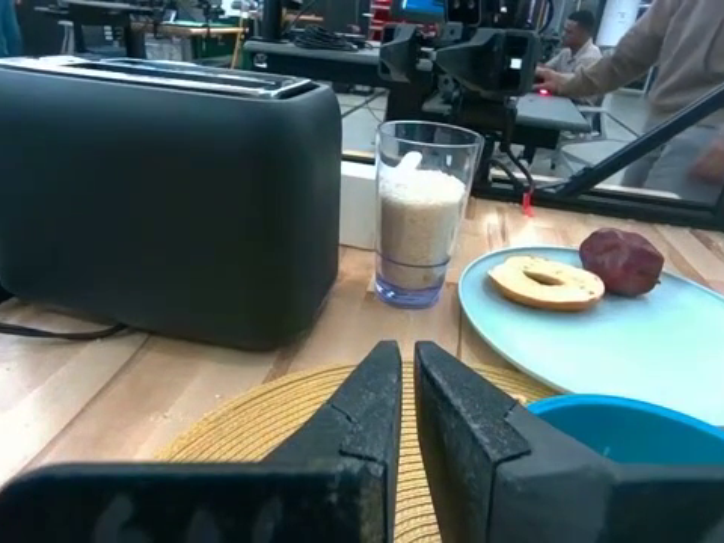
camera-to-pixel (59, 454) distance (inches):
10
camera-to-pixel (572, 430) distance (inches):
9
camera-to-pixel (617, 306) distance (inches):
18
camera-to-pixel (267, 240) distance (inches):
12
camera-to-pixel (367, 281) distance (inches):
18
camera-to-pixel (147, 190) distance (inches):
12
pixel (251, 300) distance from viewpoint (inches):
13
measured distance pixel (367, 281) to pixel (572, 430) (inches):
10
